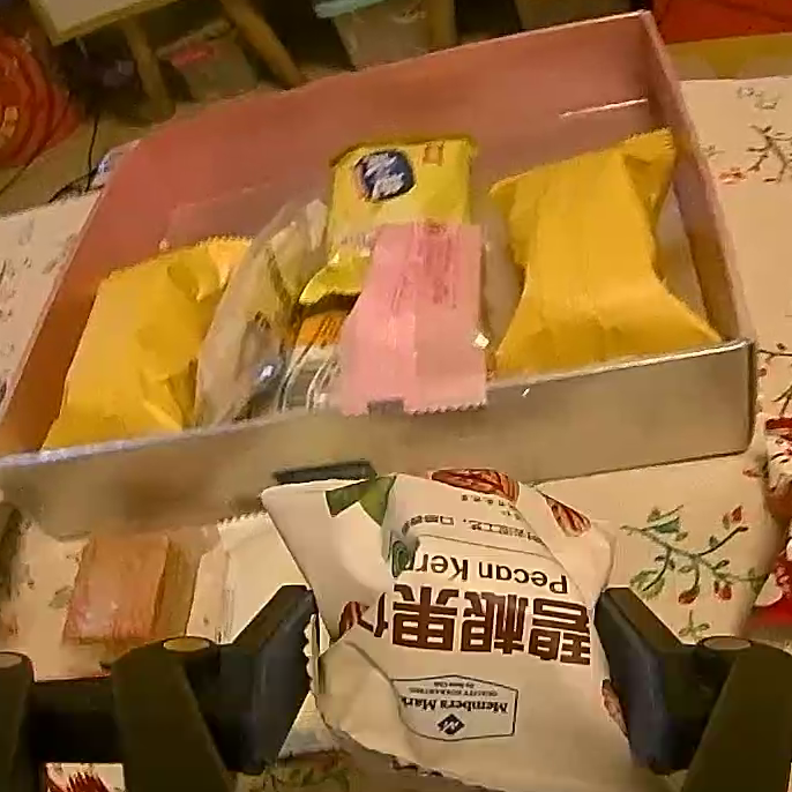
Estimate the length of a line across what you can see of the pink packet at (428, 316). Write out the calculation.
Actual span ≈ 3.6 cm
Edge pixels: (346, 319), (479, 315)
Span in pixels = √((479 - 346)² + (319 - 315)²) = 133 px
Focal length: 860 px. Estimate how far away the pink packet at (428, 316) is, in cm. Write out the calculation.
Depth = focal length · actual span / span in pixels = 860 · 3.6 / 133 = 23.3 cm
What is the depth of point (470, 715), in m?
0.122
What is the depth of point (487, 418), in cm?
22.9
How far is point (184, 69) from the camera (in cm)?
114.2
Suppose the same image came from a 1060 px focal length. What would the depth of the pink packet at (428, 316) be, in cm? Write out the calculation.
Depth = focal length · actual span / span in pixels = 1060 · 3.6 / 133 = 28.7 cm
